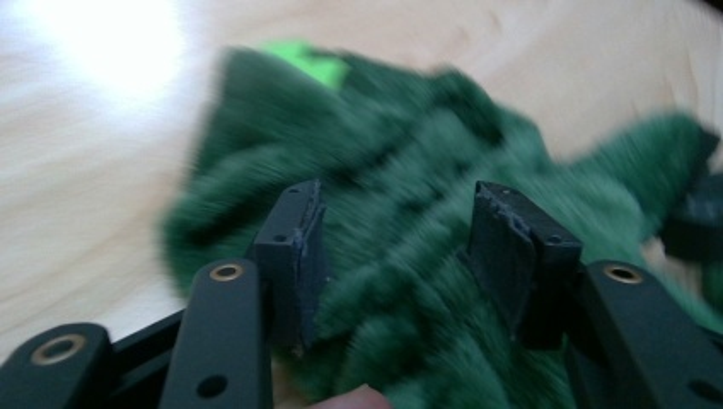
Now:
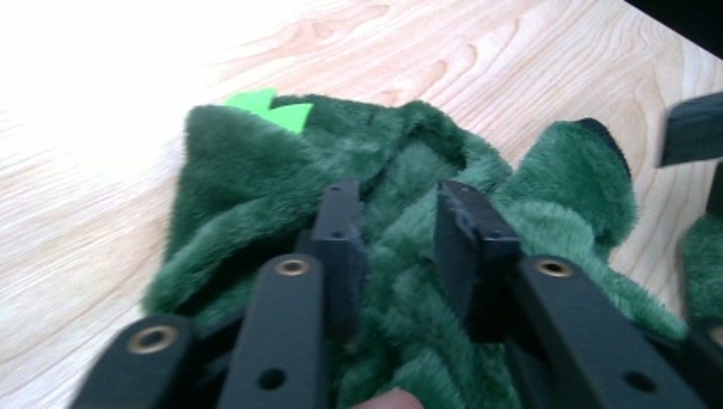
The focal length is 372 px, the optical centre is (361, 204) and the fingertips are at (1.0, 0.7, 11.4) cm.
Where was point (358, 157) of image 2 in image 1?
[384, 118]
